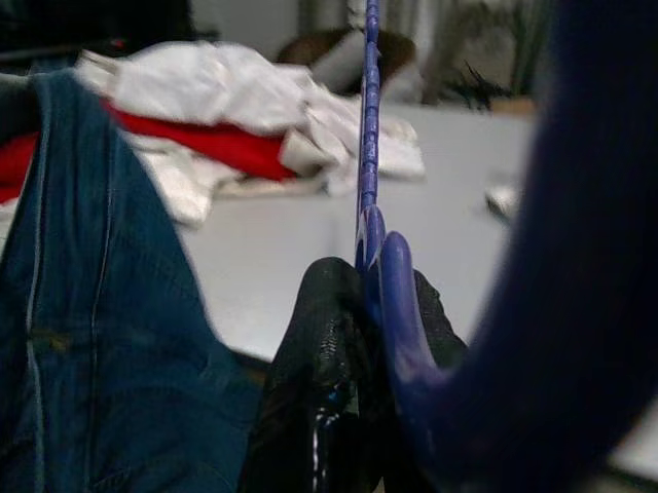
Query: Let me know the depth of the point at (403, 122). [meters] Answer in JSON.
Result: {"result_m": 0.672}
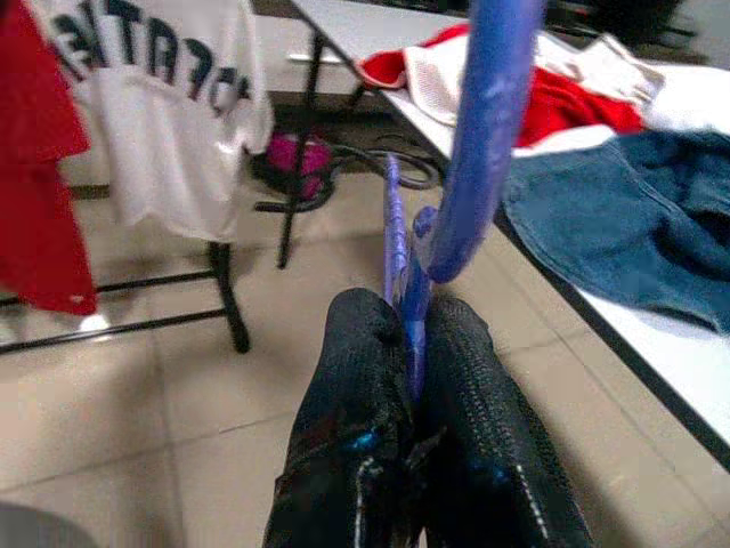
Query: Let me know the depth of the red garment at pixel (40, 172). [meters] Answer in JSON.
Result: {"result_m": 0.659}
